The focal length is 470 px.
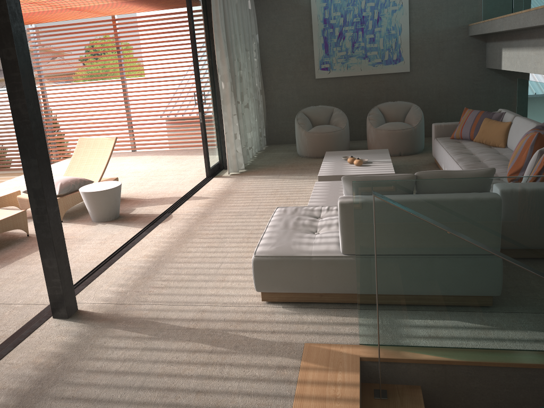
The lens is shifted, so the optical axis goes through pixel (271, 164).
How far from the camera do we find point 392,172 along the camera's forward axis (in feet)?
18.1

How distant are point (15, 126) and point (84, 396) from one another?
5.55 ft

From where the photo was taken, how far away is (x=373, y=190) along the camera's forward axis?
2497 mm

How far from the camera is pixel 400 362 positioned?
8.45ft

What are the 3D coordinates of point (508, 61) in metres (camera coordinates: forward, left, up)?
(7.07, -3.56, 1.55)

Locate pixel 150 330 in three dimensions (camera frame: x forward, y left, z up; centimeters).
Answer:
(306, 79, -108)

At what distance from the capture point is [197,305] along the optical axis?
3325mm

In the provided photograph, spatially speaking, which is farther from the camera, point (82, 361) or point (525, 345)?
point (82, 361)

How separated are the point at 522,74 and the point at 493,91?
0.53m

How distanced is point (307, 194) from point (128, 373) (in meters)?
3.46

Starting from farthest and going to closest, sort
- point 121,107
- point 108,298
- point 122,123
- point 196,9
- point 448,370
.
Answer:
point 121,107 → point 122,123 → point 196,9 → point 108,298 → point 448,370

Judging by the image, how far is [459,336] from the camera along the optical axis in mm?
2597

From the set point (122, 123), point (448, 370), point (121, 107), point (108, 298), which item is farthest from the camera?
point (121, 107)

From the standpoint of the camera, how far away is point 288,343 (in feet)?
9.14

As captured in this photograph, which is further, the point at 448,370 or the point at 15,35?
the point at 15,35

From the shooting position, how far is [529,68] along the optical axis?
20.2 ft

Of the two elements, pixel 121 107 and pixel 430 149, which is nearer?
pixel 430 149

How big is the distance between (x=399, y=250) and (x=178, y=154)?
23.7ft

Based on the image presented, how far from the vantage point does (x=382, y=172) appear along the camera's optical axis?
5.52 m

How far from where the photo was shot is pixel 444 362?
2528 mm

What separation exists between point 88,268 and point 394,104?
18.4 feet

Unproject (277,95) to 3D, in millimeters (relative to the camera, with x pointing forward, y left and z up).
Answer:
(9120, -98, 1345)

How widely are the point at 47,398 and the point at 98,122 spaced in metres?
8.20
